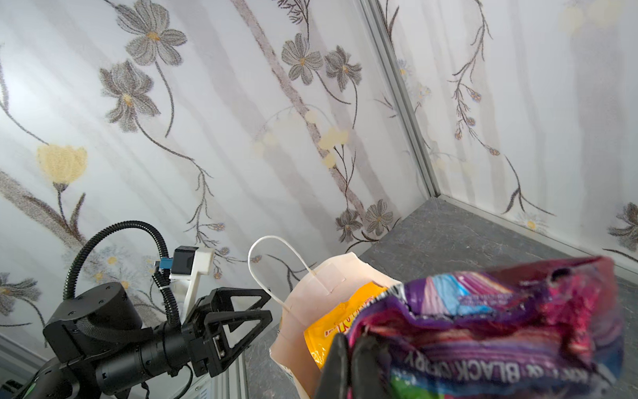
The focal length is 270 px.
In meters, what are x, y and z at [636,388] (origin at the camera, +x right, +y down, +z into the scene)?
(0.424, 0.238, 0.312)

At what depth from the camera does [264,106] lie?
2.138 ft

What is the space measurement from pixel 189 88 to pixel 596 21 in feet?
2.280

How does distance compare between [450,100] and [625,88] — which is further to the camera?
[450,100]

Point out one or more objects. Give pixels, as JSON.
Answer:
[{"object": "purple packet", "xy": [493, 338]}]

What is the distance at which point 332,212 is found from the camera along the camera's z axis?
2.582 feet

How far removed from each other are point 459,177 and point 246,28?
0.639m

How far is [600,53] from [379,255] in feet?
1.939

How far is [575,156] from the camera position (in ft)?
1.363

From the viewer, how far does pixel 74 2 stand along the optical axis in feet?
1.680

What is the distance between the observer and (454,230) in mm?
683

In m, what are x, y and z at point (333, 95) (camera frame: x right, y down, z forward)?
(0.043, -0.253, 0.693)

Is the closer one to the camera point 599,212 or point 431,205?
point 599,212

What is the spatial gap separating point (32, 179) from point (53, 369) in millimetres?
371

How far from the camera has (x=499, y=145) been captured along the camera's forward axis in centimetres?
54.7

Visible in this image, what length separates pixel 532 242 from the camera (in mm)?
539

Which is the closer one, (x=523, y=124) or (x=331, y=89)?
(x=523, y=124)

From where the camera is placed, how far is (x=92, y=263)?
0.634 meters
